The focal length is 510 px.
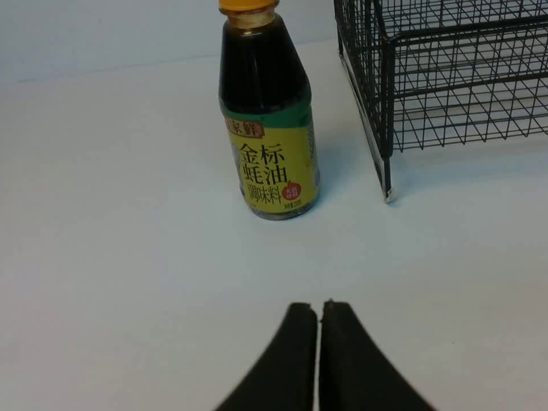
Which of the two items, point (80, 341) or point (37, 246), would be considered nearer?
point (80, 341)

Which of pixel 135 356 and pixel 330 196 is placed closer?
pixel 135 356

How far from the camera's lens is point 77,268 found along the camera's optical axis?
1.135 ft

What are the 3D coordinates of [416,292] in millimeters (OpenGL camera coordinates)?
(83, -50, -293)

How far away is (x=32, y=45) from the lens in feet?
1.799

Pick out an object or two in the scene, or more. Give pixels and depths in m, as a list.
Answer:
- dark-brown bottle (268, 131): 0.307 m

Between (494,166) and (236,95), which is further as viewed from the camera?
(494,166)

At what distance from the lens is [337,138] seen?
0.422 meters

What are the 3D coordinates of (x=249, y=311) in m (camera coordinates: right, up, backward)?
(-0.014, -0.062, -0.299)

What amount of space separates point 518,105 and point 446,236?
17.3 centimetres

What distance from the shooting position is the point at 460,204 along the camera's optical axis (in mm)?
344

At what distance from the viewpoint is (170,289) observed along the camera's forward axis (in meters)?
0.321

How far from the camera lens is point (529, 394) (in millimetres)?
239

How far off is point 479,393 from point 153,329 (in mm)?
178

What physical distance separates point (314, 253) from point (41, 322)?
0.167m

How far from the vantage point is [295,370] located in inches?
3.31

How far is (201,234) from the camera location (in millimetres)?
355

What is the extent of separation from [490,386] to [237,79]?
208 mm
